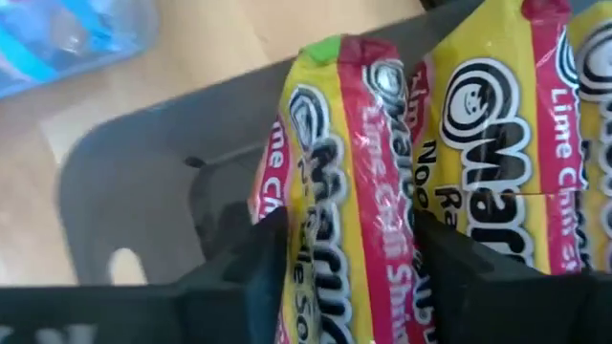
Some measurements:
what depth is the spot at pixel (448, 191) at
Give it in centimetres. Close to 9.0 cm.
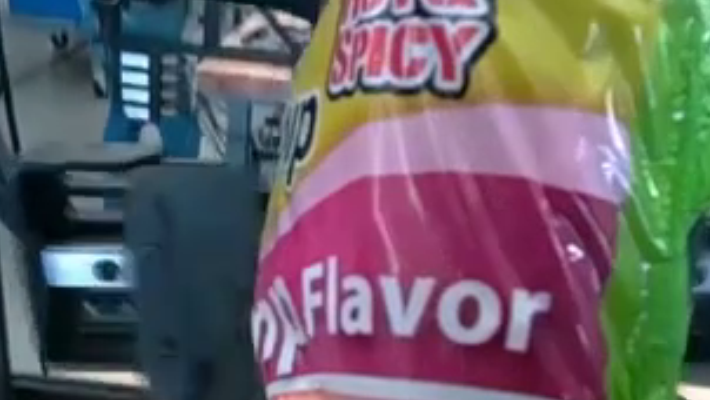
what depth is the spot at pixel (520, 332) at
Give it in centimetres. Close to 6.2 cm.
